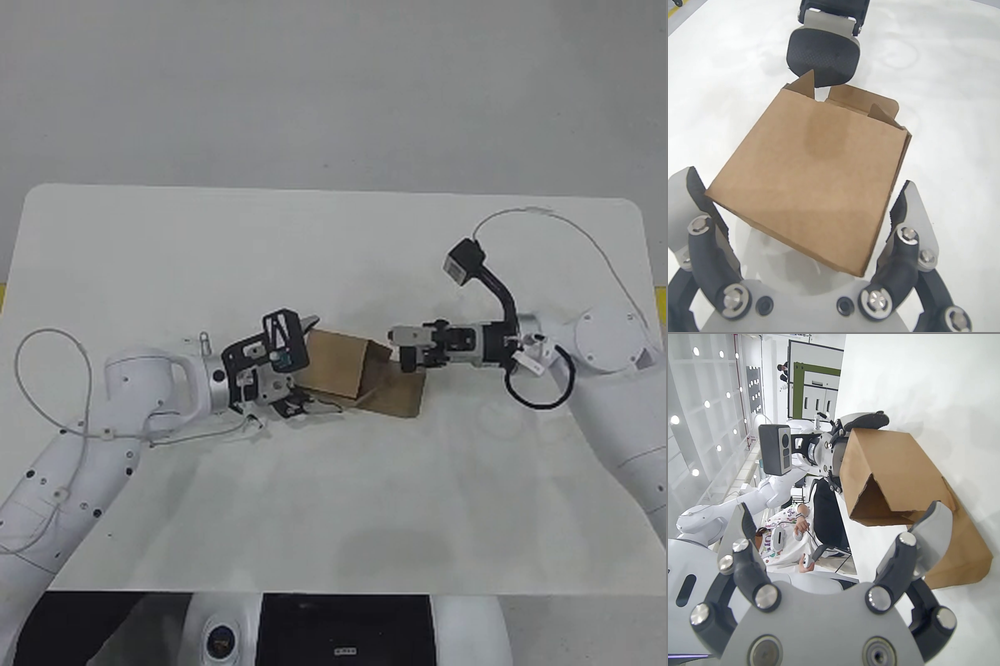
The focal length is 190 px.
Along the viewing direction, how far away is the box at <810, 182>? Roughly is fine. 0.09 metres
is the point at <711, 7> further away than 0.8 metres from cam no
The box at <810, 182> to the point at <866, 219>, how far? Roughly is fine. 0.03 metres
What's the depth to the point at <866, 219>? Roughly is fine. 0.09 metres
Range to the point at <901, 213>? Roughly is fine. 0.10 metres
Do you think the point at <945, 48> or the point at <735, 123> is closer to the camera? the point at <735, 123>
Check whether the distance from the camera to the point at <944, 122> is below 0.15 metres. no
